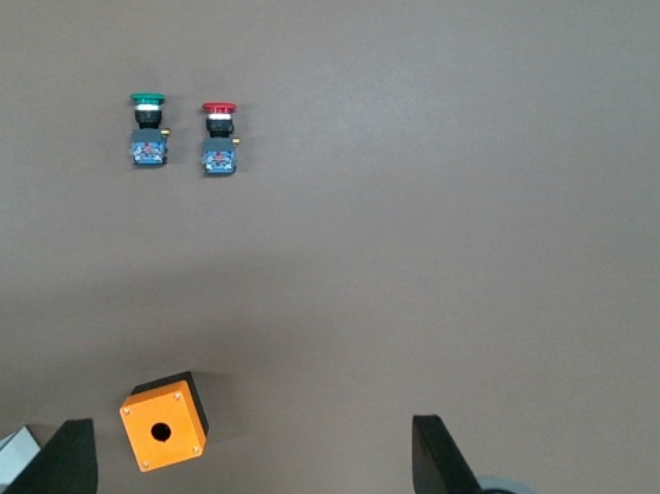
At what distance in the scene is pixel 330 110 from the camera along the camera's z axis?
2.024ft

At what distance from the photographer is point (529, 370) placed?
68.3cm

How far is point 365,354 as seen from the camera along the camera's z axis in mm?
662

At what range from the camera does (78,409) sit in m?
0.639

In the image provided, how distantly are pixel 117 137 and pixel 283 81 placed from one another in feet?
0.658

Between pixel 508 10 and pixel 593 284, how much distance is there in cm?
34.0

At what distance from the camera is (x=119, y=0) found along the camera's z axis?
1.894 ft

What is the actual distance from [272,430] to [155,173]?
342 mm

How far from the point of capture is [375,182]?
63.3 centimetres

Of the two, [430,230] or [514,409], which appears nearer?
[430,230]

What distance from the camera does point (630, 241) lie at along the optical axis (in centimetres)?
67.0

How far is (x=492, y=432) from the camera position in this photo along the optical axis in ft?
2.264

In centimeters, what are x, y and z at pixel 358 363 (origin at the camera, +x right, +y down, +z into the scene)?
(3.3, 14.2, 66.3)

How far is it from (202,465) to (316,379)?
17.9 cm

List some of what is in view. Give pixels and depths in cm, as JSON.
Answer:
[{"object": "orange box", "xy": [163, 420], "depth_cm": 58.5}]

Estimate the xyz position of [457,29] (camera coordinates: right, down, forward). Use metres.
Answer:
(0.145, -0.248, 0.617)

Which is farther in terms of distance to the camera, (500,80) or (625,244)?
(625,244)

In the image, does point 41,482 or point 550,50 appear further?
point 550,50
